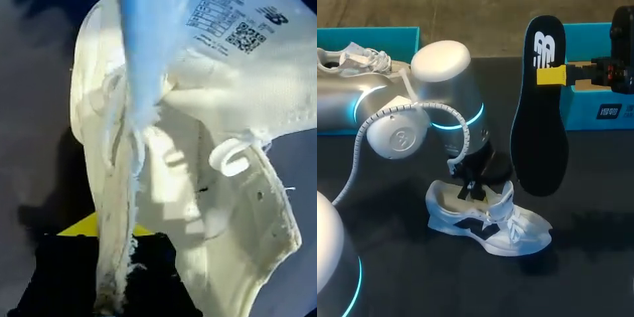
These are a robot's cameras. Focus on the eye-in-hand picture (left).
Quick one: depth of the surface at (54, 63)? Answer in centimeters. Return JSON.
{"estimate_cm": 15.8}
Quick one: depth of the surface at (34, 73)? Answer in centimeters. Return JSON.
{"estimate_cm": 15.3}
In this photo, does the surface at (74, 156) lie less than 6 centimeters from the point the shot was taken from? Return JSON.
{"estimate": false}
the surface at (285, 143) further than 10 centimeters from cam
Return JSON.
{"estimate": true}
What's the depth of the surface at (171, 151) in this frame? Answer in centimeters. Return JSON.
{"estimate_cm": 16.6}
